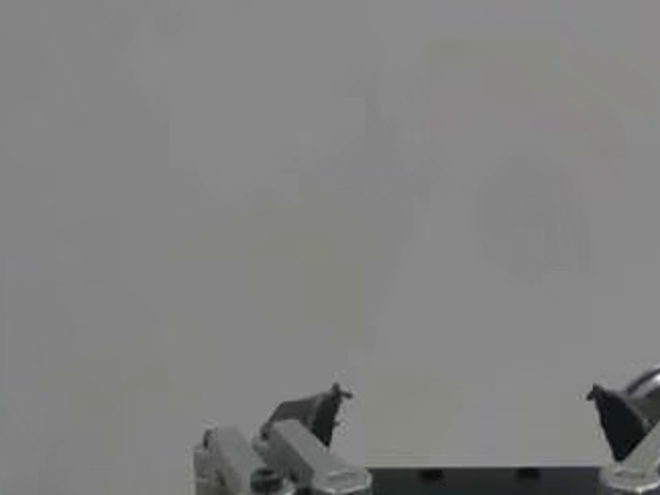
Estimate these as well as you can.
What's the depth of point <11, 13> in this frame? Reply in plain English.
The camera sees point <11, 13> at a depth of 26.7 inches.
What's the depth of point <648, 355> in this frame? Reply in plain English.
The camera sees point <648, 355> at a depth of 26.2 inches.
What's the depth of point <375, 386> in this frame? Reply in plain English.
The camera sees point <375, 386> at a depth of 27.2 inches.
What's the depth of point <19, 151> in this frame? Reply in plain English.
The camera sees point <19, 151> at a depth of 27.3 inches.
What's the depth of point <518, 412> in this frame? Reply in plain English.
The camera sees point <518, 412> at a depth of 26.9 inches.
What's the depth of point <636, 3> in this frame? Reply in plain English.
The camera sees point <636, 3> at a depth of 24.9 inches.
